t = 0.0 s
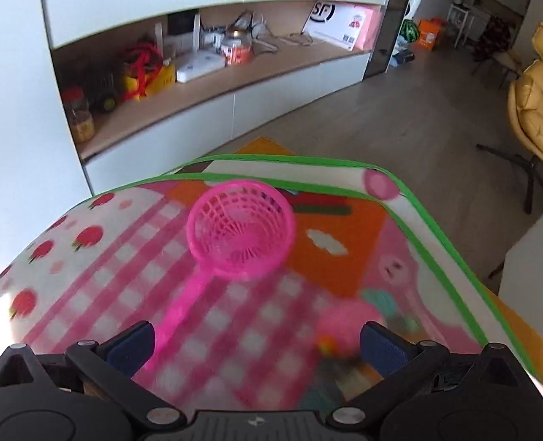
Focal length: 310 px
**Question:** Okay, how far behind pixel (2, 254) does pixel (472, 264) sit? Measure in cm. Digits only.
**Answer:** 38.3

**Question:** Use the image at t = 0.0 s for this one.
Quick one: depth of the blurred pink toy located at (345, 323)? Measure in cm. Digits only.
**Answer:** 19.3

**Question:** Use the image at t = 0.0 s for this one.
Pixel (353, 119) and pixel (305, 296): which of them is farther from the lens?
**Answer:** pixel (353, 119)

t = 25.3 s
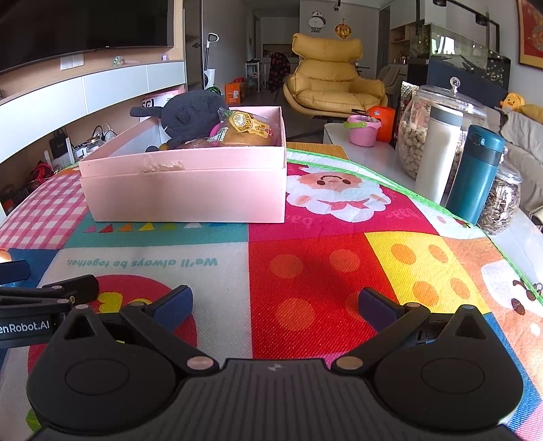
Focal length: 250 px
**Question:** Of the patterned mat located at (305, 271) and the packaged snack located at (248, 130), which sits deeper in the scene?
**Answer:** packaged snack

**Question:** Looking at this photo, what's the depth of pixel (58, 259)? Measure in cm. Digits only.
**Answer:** 17.3

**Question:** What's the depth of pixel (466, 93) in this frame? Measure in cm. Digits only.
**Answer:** 142.5

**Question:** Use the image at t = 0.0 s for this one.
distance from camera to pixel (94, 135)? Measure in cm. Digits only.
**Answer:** 75.7

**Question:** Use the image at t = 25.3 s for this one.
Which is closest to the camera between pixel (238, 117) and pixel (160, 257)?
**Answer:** pixel (160, 257)

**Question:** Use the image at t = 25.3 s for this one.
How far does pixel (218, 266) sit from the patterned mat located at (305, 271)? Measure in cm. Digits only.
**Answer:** 6.1

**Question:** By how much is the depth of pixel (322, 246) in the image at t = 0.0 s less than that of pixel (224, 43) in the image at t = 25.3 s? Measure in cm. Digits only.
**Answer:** 284.1

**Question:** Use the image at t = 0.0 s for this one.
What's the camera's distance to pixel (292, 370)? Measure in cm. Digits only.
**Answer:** 20.9

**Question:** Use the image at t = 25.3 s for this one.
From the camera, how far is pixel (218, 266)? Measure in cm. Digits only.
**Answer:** 17.6

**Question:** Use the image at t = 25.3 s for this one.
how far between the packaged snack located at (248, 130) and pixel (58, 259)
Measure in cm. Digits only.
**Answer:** 22.7

